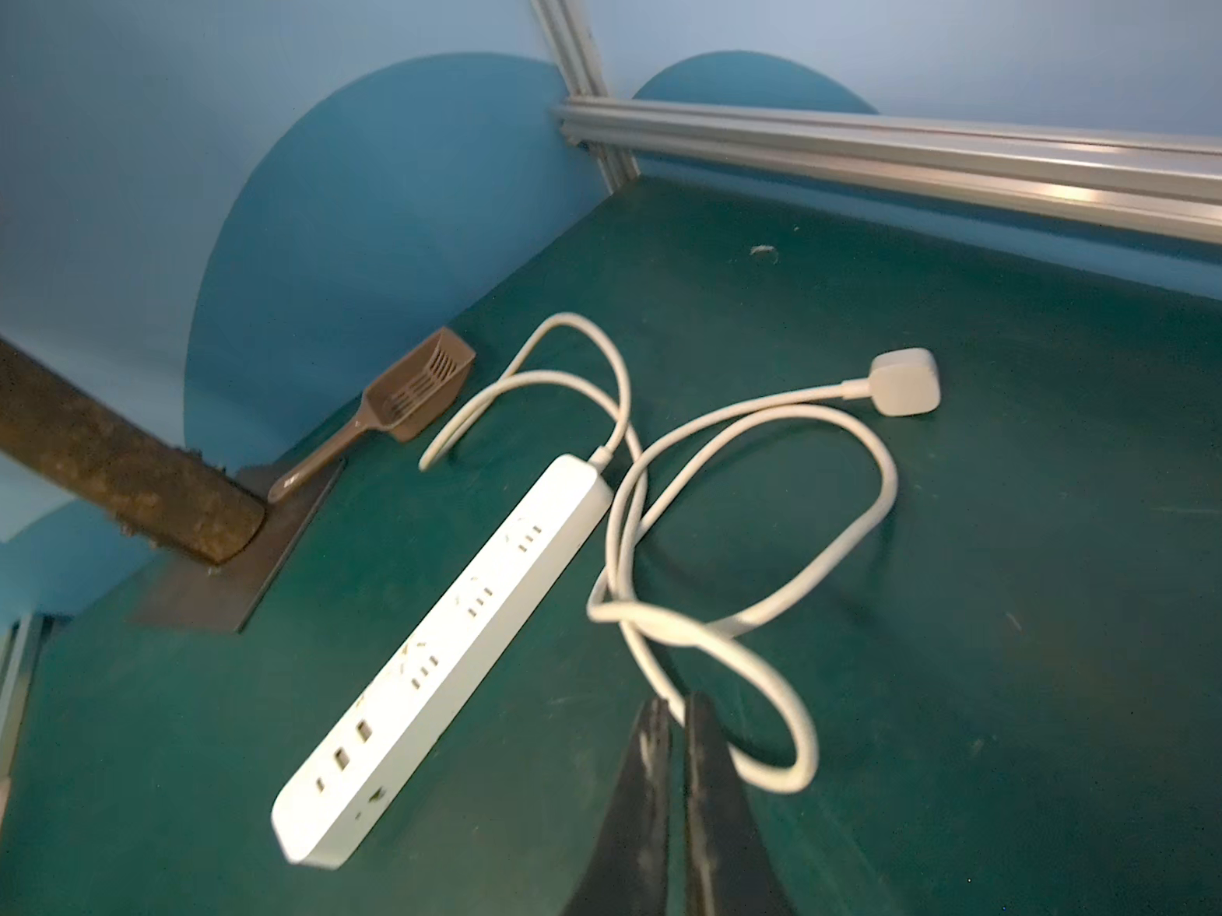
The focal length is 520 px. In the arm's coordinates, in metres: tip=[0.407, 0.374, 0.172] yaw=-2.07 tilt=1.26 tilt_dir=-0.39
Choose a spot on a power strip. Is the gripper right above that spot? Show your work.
Power strip: pixel (336, 795)
Where the gripper would land: (793, 876)
Error right in the image ≈ -0.214 m
Error up in the image ≈ 0.033 m
Image right, in the arm's axes = (cos(yaw), sin(yaw)) = (cos(-2.07), sin(-2.07)) = (-0.479, -0.878)
Image up, in the arm's axes = (-sin(yaw), cos(yaw)) = (0.878, -0.479)
Move = error right · image right + error up · image up = -0.214 · (-0.479, -0.878) + 0.033 · (0.878, -0.479) = (0.131, 0.172) m
Target = tip + move = (0.407, 0.374) + (0.131, 0.172) = (0.538, 0.546) m
Length of the move = √(0.131² + 0.172²) = 0.216 m
Lined up (within 0.02 m)? 0.216 ≥ 0.02, so no
